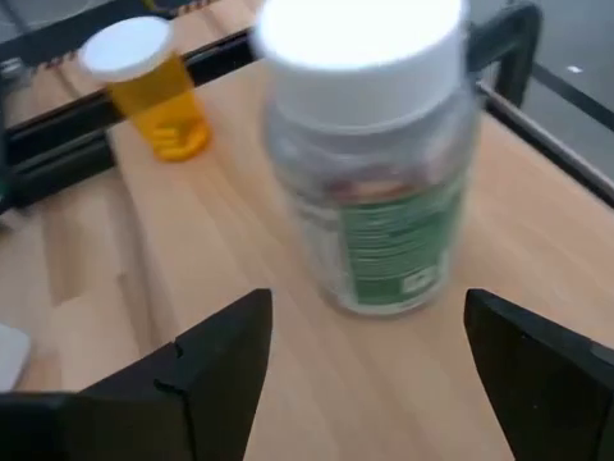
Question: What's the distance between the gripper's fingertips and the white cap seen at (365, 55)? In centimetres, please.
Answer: About 6.0 cm.

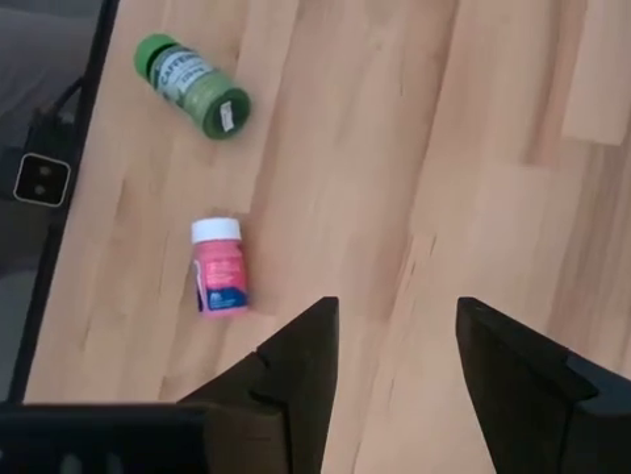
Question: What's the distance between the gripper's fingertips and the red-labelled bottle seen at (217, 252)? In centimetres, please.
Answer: About 25.3 cm.

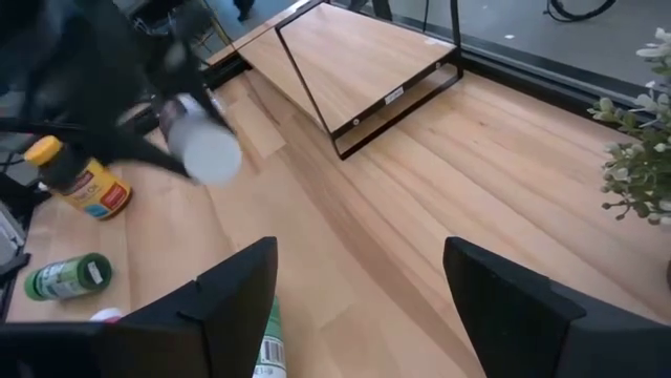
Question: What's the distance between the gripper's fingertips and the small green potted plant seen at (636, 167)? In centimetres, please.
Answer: About 14.8 cm.

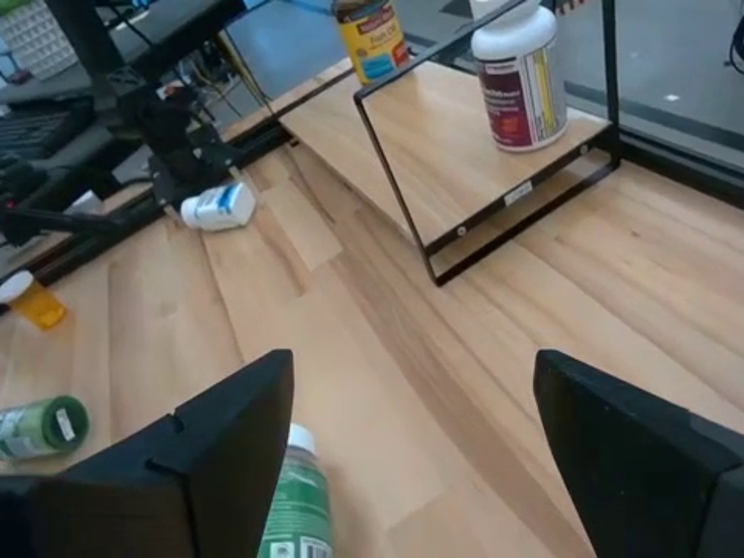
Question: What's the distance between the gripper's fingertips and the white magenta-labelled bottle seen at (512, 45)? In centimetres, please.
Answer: About 34.0 cm.

